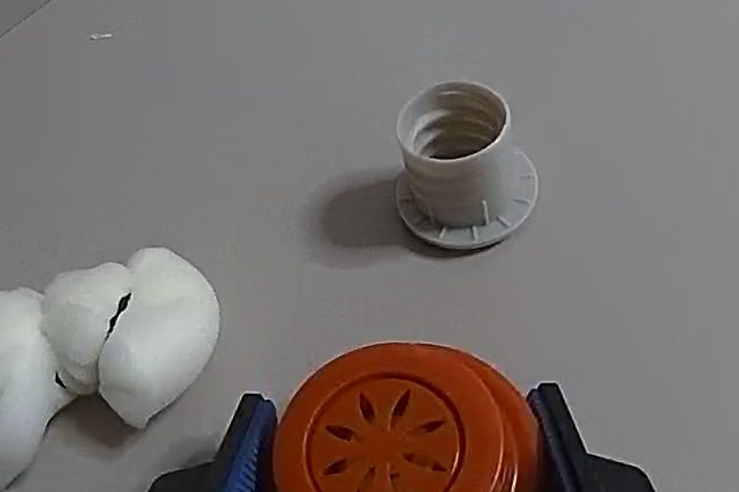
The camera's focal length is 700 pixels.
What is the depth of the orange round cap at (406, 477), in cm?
9.9
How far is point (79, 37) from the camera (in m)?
0.254
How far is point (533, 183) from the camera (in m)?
0.160
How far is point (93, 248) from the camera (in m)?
0.180
